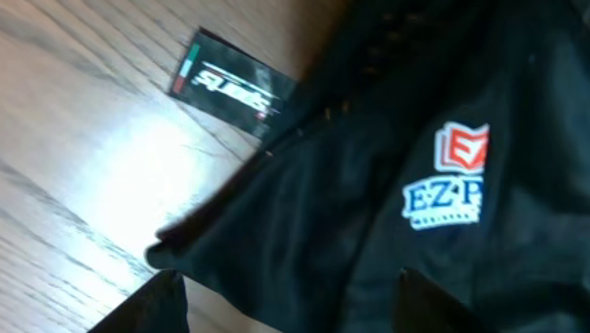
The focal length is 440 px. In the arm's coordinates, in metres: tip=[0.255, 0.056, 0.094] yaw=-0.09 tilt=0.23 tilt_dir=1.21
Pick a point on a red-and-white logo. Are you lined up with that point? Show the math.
Red-and-white logo: at (459, 141)
Spot straight below the gripper: (271, 156)
Error right in the picture ≈ 0.084 m
Error up in the picture ≈ 0.008 m
Picture right, in the arm's axes = (cos(yaw), sin(yaw)) = (cos(-0.09), sin(-0.09)) = (0.996, -0.090)
Picture up, in the arm's axes = (-sin(yaw), cos(yaw)) = (0.090, 0.996)
Move = error right × picture right + error up × picture up = 0.084 × (0.996, -0.090) + 0.008 × (0.090, 0.996) = (0.084, 0.000) m
Goal = tip + move = (0.255, 0.056) + (0.084, 0.000) = (0.339, 0.056) m
Length of the move = √(0.084² + 0.000²) = 0.084 m
Lined up (within 0.02 m)? 0.084 ≥ 0.02, so no
